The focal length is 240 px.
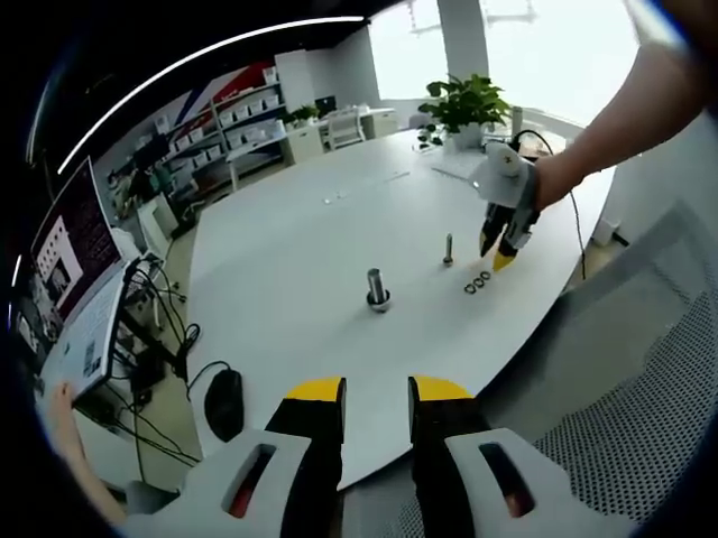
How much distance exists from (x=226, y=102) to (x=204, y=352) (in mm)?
6016

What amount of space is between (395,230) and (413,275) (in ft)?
0.459

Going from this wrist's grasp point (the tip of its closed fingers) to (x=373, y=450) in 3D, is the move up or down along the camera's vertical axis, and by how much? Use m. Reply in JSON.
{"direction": "down", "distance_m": 0.147}

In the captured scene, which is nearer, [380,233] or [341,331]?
[341,331]

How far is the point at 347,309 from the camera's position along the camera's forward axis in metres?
0.365

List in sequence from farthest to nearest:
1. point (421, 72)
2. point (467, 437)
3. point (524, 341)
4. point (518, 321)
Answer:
point (421, 72)
point (518, 321)
point (524, 341)
point (467, 437)

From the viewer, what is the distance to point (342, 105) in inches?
185.23

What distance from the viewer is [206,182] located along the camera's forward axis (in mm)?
4061

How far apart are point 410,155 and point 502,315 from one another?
800 mm

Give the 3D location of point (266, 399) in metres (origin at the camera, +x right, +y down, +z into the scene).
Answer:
(-0.145, 0.174, 0.266)

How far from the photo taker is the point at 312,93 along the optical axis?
432.8cm

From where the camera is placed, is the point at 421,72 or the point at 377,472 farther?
the point at 421,72

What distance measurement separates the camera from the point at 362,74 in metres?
3.736

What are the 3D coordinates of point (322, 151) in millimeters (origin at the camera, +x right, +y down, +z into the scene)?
(-686, -1647, 2905)

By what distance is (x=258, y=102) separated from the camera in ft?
12.961

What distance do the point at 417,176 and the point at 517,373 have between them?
25.03 inches

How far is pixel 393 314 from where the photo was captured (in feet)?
1.132

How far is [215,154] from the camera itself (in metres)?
3.992

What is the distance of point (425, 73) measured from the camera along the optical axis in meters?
2.731

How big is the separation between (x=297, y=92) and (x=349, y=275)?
19.367 ft

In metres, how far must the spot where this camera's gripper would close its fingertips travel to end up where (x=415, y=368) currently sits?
0.179

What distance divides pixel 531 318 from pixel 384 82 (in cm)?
492.2

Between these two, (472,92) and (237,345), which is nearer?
(237,345)

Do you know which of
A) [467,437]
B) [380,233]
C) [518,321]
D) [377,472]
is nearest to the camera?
[467,437]

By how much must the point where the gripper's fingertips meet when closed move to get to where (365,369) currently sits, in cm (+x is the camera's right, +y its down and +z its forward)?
(-0.7, 7.5, 16.3)

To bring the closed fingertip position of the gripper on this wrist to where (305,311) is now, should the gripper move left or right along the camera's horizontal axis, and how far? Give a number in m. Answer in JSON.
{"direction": "left", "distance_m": 0.107}

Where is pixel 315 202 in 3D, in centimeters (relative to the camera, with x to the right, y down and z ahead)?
(-16.9, -20.8, 67.1)
